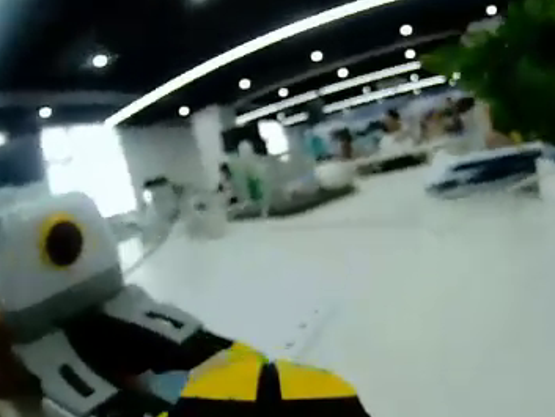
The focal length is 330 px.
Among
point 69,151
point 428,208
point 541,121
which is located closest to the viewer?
point 541,121

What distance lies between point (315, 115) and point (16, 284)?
539.4cm

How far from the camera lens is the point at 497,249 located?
9.48 inches

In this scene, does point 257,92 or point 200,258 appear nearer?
point 200,258

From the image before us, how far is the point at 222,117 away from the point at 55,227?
607.3cm

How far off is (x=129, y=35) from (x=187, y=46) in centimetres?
92.3

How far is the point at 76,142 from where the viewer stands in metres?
4.461

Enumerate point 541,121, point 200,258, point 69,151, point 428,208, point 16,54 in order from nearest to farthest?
point 541,121
point 428,208
point 200,258
point 16,54
point 69,151

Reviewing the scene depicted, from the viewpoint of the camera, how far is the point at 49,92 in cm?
352.6

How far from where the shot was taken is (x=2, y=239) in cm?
11.6

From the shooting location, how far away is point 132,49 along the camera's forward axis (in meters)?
3.540

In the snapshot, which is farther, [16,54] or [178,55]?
[178,55]

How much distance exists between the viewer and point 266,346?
20.5 cm

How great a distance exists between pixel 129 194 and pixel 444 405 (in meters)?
5.542

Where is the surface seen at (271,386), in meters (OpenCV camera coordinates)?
(-0.001, 0.055, 0.093)

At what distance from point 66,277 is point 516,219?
0.395m

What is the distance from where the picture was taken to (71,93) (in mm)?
3799

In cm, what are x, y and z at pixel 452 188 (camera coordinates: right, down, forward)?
(29.8, -3.5, 51.5)

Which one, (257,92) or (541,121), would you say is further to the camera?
(257,92)

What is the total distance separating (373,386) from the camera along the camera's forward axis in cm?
13.8

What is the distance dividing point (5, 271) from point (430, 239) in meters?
0.357

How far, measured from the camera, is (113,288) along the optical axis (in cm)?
16.7

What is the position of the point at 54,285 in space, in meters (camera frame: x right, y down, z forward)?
(-0.107, 0.037, 0.132)
